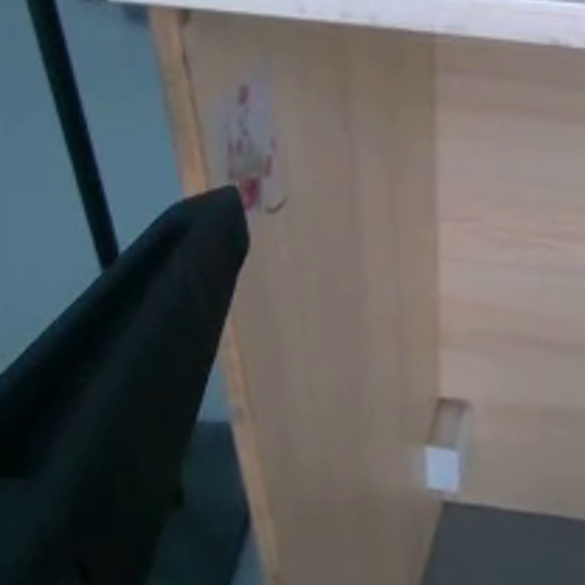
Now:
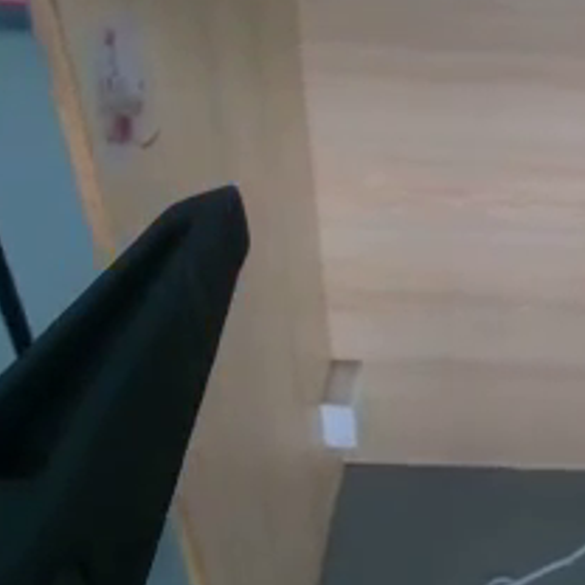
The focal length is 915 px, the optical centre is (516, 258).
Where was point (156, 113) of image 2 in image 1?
[285, 176]
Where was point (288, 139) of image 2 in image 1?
[416, 179]
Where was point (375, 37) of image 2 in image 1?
[515, 76]
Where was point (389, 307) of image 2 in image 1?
[505, 353]
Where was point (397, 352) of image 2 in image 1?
[510, 399]
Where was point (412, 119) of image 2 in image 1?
[547, 163]
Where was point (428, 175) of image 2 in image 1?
[559, 222]
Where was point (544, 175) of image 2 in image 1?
out of view
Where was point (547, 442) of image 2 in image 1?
out of view
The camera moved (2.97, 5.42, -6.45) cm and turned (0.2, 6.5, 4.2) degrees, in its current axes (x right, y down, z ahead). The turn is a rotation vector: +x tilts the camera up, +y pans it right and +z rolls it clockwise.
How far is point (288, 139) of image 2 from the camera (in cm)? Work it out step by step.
In image 1: (416, 179)
Lens distortion: small
With the camera's turn undone = (416, 179) rotated by (-0.2, -6.5, -4.2) degrees = (304, 192)
Shift in y = 192 - 139 = 53 px
Pixels from centre = 192 - 258 = -66 px
Depth = (focal length * move down - pixels from centre * move ahead) / shift = (915 * 5.42 - (-66) * (-6.45)) / 53 = (4959.3 - 425.7) / 53 = 4533.6 / 53 = 85.5 cm
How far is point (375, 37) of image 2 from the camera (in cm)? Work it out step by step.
In image 1: (515, 76)
Lens distortion: small
With the camera's turn undone = (515, 76) rotated by (-0.2, -6.5, -4.2) degrees = (398, 82)
Shift in y = 82 - 37 = 45 px
Pixels from centre = 82 - 258 = -176 px
Depth = (focal length * move down - pixels from centre * move ahead) / shift = (915 * 5.42 - (-176) * (-6.45)) / 45 = (4959.3 - 1135.2) / 45 = 3824.1 / 45 = 85.0 cm
